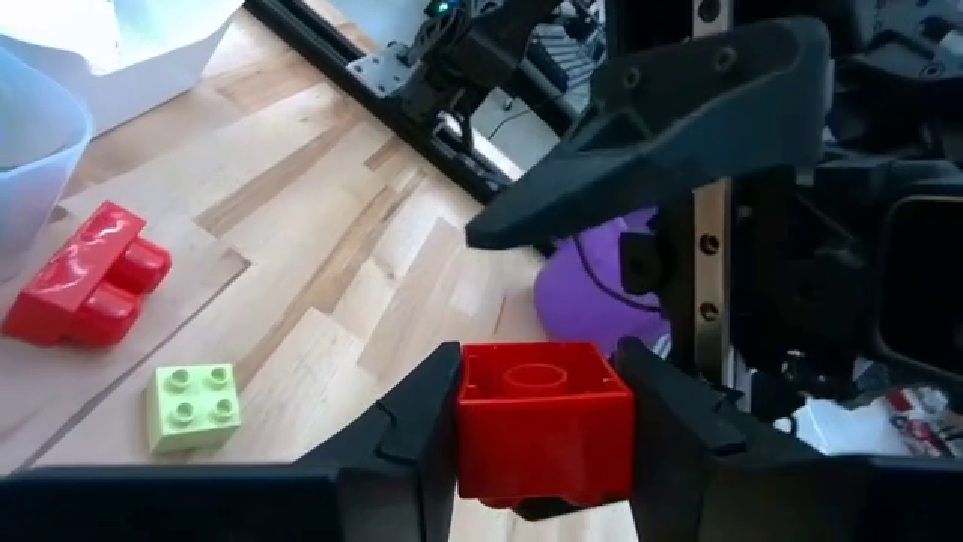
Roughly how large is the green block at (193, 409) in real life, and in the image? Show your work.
Real span: about 3.6 cm
Edge pixels: (191, 367), (195, 448)
Span in the image = sqrt((195 - 191)^2 + (448 - 367)^2) = 81 px
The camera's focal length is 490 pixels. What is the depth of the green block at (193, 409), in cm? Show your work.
Depth = focal length * real span / span in the image = 490 * 3.6 / 81 = 21.8 cm
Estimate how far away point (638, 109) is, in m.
0.127
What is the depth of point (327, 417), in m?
0.273
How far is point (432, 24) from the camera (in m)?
0.477
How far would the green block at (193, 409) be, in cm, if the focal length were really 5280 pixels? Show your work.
Depth = focal length * real span / span in the image = 5280 * 3.6 / 81 = 234.7 cm
